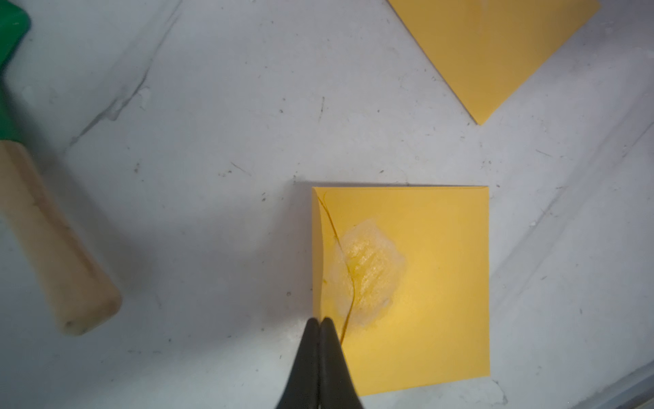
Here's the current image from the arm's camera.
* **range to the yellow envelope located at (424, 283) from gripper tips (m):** 0.071
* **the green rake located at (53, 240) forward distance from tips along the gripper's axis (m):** 0.021
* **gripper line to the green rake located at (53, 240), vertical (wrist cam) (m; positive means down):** -0.028
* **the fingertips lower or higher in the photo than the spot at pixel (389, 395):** higher
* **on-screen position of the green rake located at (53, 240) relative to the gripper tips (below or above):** above
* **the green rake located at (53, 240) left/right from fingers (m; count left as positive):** +0.119
